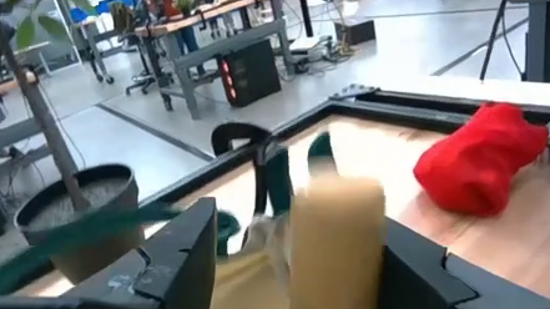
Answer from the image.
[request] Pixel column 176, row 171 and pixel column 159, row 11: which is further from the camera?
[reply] pixel column 159, row 11
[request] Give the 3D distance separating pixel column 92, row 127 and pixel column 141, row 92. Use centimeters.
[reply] about 97 cm
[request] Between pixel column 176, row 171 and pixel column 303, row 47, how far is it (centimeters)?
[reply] about 233 cm
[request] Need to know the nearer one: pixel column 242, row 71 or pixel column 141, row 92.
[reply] pixel column 242, row 71
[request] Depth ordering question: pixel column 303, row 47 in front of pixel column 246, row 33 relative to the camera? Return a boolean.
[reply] false
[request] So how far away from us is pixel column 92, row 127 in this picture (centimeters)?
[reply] about 398 cm
